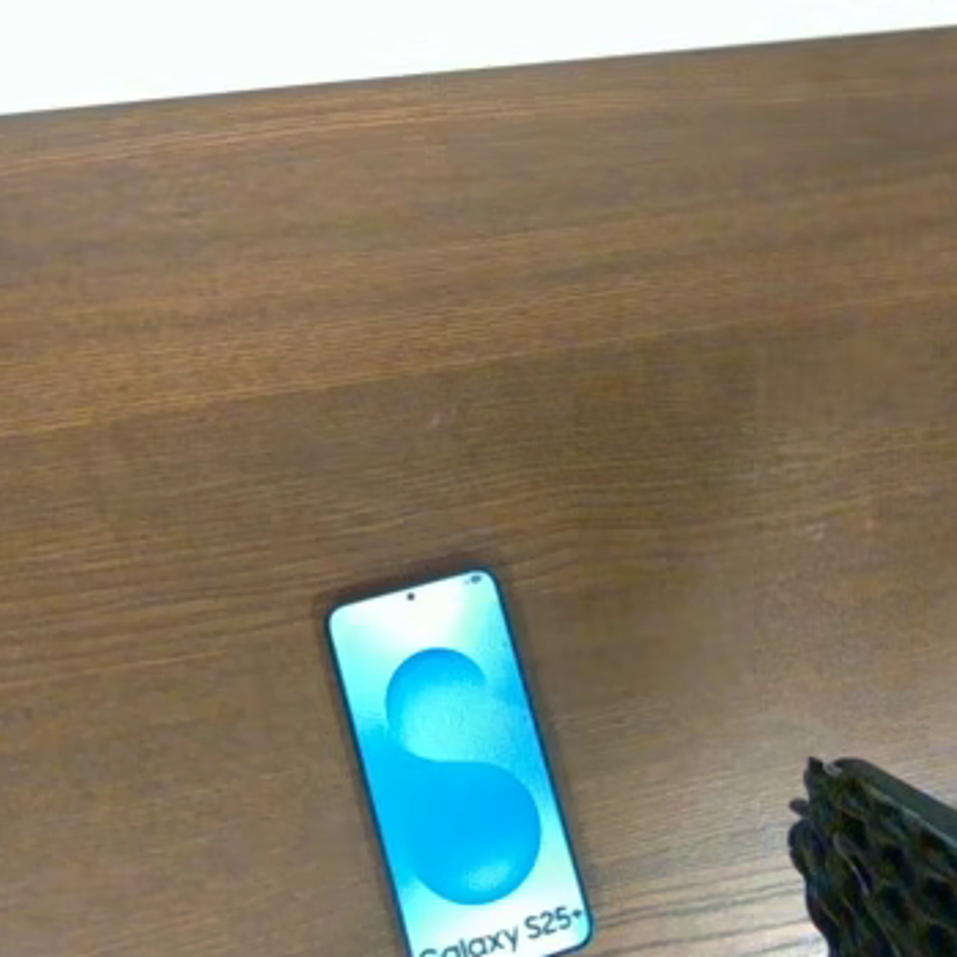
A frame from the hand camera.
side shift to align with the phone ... 0.7 inches right
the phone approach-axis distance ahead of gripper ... 8.3 inches
